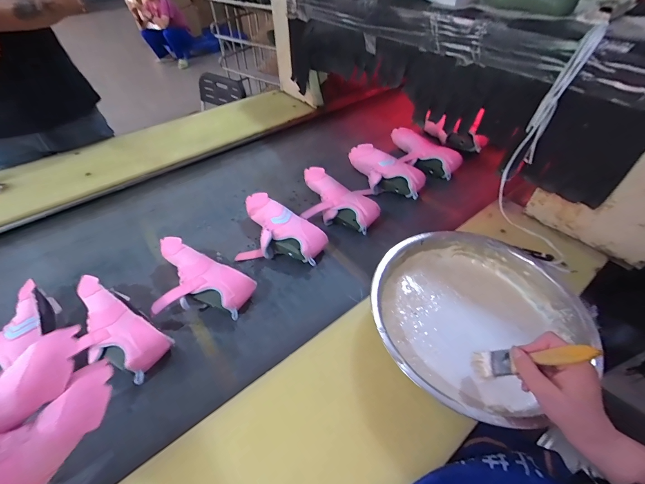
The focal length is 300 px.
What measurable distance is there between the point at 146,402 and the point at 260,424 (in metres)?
0.237

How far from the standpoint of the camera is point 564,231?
0.733m

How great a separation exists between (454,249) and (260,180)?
0.649m

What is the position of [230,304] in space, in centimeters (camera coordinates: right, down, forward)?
(-18.9, 12.9, 61.9)

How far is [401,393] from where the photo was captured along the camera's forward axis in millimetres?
517

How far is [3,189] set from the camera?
875mm

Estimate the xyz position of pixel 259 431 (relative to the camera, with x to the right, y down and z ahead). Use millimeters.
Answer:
(-95, 286, 455)

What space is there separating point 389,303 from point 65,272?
76.7 cm

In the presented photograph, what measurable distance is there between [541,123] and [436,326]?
550 millimetres

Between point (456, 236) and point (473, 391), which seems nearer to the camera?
point (473, 391)

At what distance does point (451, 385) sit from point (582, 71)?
66.1 cm

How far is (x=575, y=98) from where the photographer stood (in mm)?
627

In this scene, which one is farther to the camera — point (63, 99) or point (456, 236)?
point (63, 99)

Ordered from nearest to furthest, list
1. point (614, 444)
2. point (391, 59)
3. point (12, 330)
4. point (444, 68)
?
point (614, 444) < point (12, 330) < point (444, 68) < point (391, 59)

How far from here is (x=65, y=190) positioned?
887mm

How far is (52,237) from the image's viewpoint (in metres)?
0.821

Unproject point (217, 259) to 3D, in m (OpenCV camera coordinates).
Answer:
(-0.266, 0.044, 0.761)

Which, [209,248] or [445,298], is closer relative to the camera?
[445,298]

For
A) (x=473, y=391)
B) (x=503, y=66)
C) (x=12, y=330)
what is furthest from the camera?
(x=503, y=66)

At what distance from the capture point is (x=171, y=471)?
1.381 feet

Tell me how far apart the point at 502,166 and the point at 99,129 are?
1.296 m

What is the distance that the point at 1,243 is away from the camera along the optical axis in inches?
31.38

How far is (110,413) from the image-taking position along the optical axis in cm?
51.6
